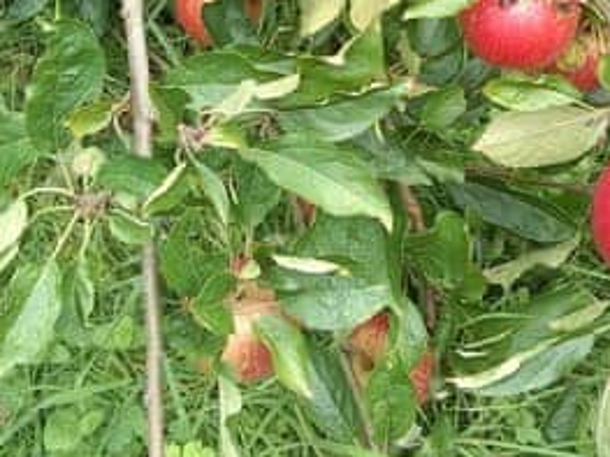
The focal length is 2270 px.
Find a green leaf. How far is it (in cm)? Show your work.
Position in the image: (325, 177)
Edge pixels: (256, 147), (390, 207)
Size in the image = √((390 - 256)² + (207 - 147)²) = 147 px
Real size ≈ 7.8 cm
Depth = focal length × real size / size in the image = 2270 × 7.8 / 147 = 120.4 cm
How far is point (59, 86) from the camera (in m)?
1.24
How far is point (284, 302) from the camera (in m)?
1.25
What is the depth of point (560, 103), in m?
1.28
